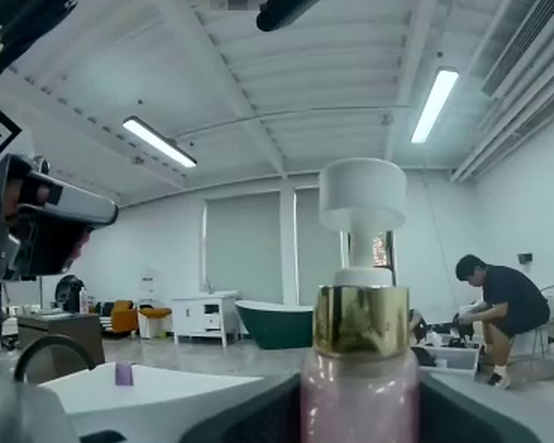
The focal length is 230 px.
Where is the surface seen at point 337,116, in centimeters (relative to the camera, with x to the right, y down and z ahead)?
(67.0, -132.7, 273.1)

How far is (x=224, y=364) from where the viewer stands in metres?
2.561

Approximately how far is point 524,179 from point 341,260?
290.3 centimetres

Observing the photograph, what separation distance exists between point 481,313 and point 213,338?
4.007 metres

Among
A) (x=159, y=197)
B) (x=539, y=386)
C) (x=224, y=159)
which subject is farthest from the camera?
(x=159, y=197)

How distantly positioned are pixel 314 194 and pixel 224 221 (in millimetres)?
1730

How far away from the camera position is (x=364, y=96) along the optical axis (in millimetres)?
2318

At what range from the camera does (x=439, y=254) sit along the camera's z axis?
2928mm

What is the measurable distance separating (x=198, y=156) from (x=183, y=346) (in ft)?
9.676

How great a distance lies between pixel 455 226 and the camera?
2909 mm

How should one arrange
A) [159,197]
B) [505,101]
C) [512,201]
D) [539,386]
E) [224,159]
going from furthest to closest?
[159,197], [224,159], [512,201], [505,101], [539,386]

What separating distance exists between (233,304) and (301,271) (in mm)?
1256

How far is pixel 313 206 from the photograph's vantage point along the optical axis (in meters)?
3.952

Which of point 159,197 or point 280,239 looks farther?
point 159,197

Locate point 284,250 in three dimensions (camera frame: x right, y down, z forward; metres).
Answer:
(0.116, 0.471, 3.864)

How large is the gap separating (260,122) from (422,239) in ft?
9.583

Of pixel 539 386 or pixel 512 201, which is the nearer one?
pixel 539 386

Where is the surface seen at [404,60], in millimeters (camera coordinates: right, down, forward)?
(973, -1480, 1642)

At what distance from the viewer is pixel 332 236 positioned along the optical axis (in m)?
3.697

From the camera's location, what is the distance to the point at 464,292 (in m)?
2.584

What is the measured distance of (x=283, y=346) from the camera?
2.877 meters

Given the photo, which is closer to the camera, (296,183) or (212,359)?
(212,359)

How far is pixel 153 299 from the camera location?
4368 mm
